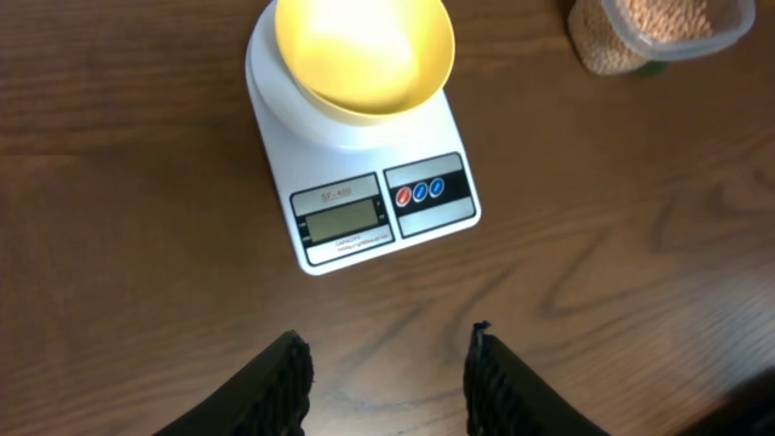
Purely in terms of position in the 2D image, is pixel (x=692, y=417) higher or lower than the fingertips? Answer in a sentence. In the 2D image, pixel (x=692, y=417) appears lower than the fingertips.
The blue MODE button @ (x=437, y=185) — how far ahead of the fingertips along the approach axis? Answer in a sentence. The forward offset of the blue MODE button @ (x=437, y=185) from the gripper's fingertips along the approach axis is 222 mm.
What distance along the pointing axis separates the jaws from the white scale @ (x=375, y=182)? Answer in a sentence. Along the gripper's pointing direction, the white scale lies ahead of the fingertips by 211 mm.
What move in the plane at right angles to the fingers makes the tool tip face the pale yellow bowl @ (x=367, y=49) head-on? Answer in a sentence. Aligning the claw with the pale yellow bowl in the tool frame takes 17 mm to the left and 57 mm up.
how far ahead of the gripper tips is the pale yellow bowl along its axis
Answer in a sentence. Moving straight along its axis, the tool tip reaches the level of the pale yellow bowl after 252 mm.
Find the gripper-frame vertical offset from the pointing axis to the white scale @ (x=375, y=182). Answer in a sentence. In gripper coordinates, the vertical correction needed to align with the white scale @ (x=375, y=182) is 35 mm down.
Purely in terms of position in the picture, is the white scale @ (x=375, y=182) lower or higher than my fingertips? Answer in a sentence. In the picture, the white scale @ (x=375, y=182) appears higher than the fingertips.
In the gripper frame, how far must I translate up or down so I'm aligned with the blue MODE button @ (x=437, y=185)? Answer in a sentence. For the arm to point straight at the blue MODE button @ (x=437, y=185), its up/down shift in the end effector's frame is 42 mm down.
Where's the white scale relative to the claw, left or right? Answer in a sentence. To line up with the white scale, the gripper must shift left.
